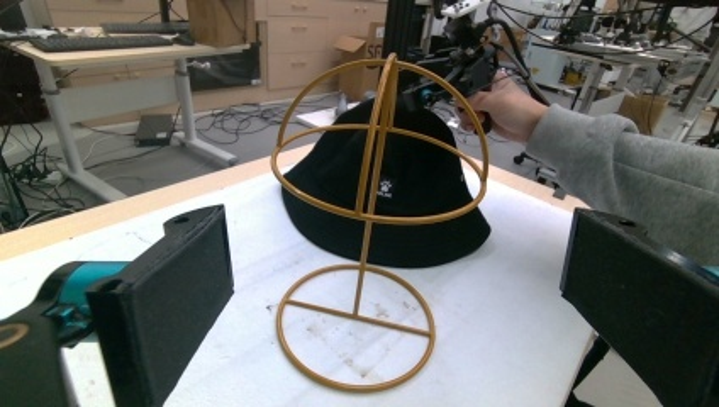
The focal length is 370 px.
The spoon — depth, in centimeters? I can't spot any spoon.
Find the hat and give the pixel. (414, 195)
